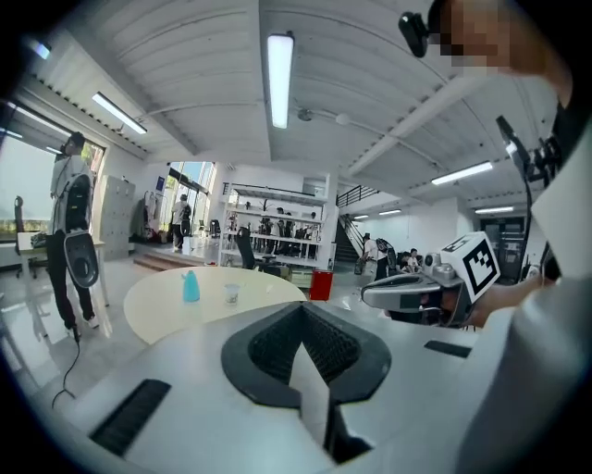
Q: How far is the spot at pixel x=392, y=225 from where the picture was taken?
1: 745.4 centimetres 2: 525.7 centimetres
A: 2
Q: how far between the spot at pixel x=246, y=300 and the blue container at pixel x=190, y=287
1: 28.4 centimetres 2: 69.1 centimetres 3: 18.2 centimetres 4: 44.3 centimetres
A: 1
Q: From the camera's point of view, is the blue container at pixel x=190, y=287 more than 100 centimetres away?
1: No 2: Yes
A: 1
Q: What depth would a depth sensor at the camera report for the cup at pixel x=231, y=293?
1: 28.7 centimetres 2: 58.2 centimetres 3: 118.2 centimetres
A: 2
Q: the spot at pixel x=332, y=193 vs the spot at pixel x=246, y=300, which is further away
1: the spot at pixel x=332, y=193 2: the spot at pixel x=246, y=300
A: 1
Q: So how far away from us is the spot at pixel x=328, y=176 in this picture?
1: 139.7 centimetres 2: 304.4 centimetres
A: 2
